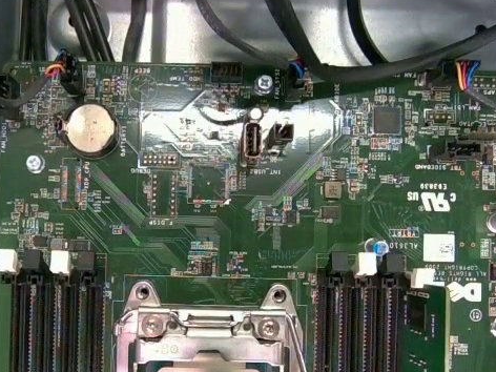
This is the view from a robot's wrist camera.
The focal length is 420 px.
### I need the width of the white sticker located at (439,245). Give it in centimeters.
1.3 centimeters.

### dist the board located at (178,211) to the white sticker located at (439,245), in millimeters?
109 millimeters.

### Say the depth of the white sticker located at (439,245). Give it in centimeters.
17.1 centimeters.

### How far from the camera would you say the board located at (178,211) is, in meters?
0.172 meters.

